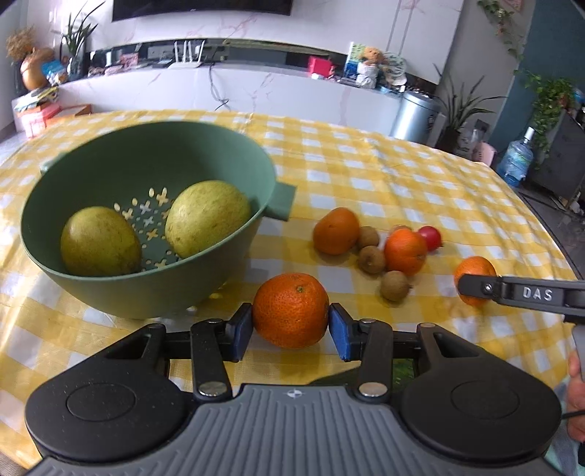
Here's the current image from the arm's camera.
### Suppose the picture is rotated 270 degrees counterclockwise. Is the green bowl at pixel (132, 171) then in the top or bottom half?
top

### Would a gripper nudging the green bowl at pixel (132, 171) straight to the image's vertical midline push it right or left?
right

